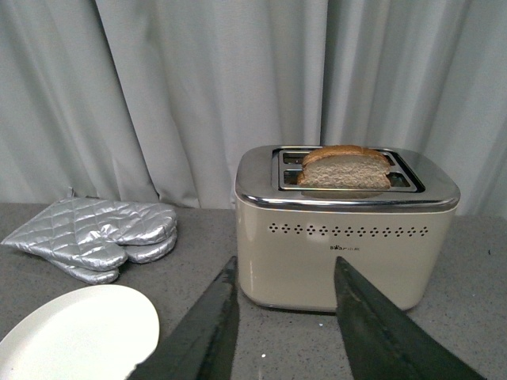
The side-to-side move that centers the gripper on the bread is 8 cm right.
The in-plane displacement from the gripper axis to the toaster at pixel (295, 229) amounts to 4 cm right and 13 cm down.
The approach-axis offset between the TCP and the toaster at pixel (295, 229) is 20 cm.
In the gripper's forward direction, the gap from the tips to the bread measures 23 cm.
